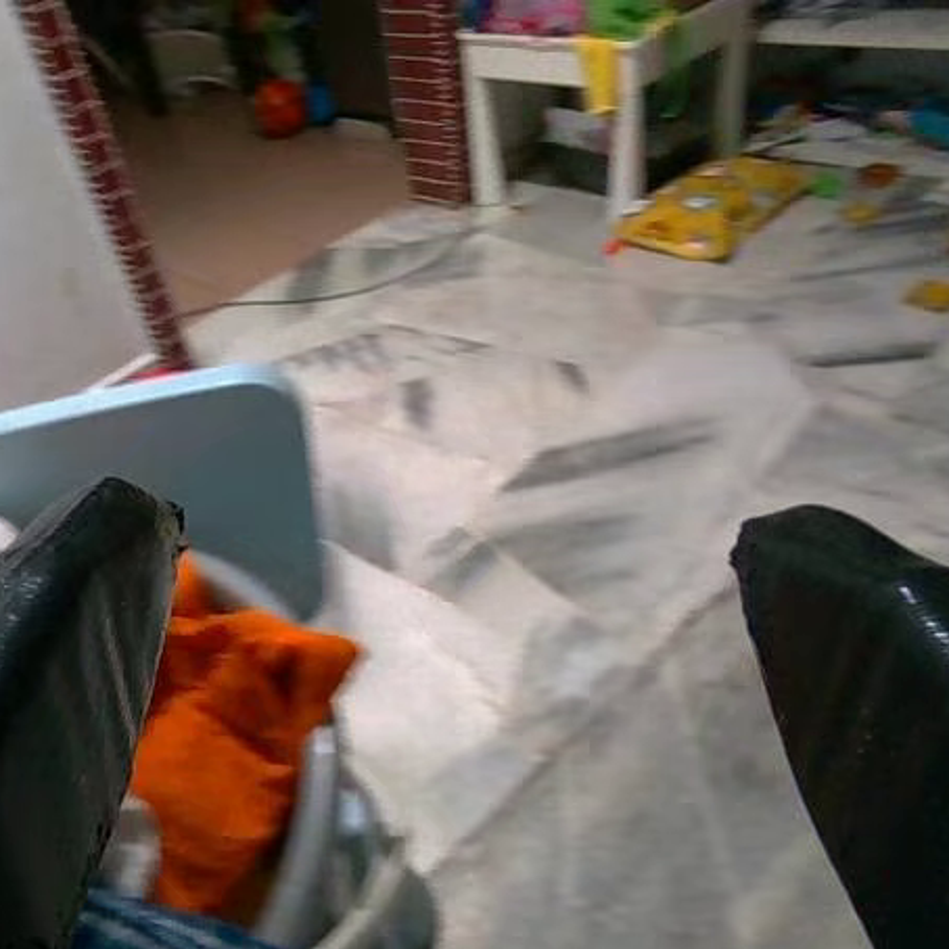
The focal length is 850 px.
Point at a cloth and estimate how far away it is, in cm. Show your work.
Location: (247, 680)
Endpoints: (161, 869), (267, 614)
Size in the image = sqrt((267 - 161)^2 + (869 - 614)^2) = 276 px
True size ≈ 10.9 cm
Depth = focal length * true size / size in the image = 850 * 10.9 / 276 = 33.6 cm
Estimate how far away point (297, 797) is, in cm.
32.7
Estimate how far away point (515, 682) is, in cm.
98.2
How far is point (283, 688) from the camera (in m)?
0.34
